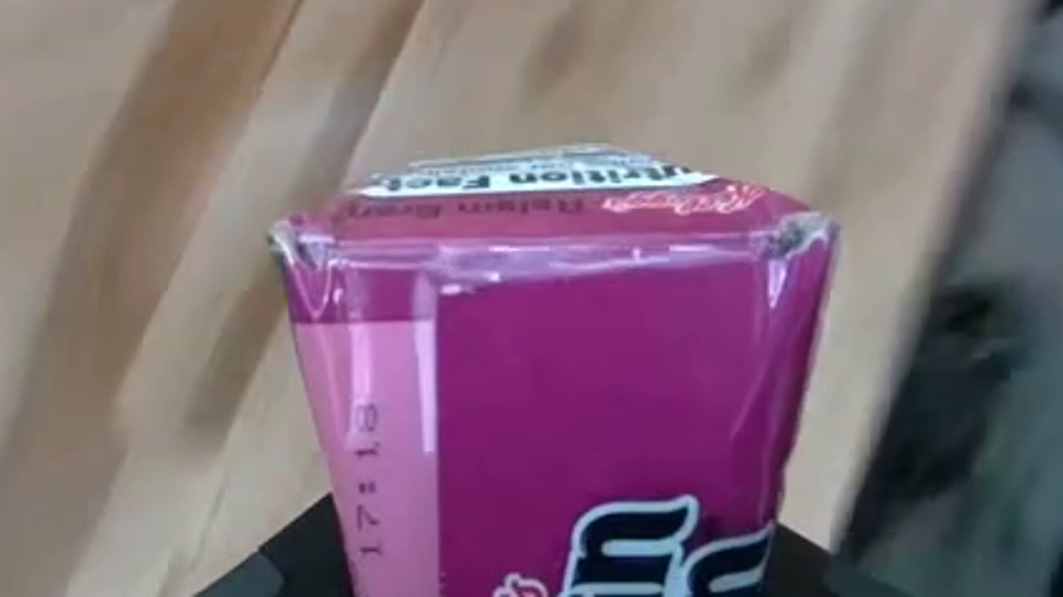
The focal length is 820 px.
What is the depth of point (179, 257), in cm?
31.4
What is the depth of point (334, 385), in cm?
6.0
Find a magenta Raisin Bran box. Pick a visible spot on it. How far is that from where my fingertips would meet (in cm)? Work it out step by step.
Where the fingertips would meet: at (530, 490), depth ≈ 11.0 cm
Magenta Raisin Bran box: at (557, 299), depth ≈ 5.8 cm
Forward = object depth - fingertip depth = 5.8 - 11.0 = -5.2 cm
Right of the fingertips ≈ -0.3 cm
Down from the fingertips ≈ -2.2 cm
Distance = √(forward² + right² + down²) = √((-5.2)² + (-0.3)² + (-2.2)²) = 5.7 cm
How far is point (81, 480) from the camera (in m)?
0.304
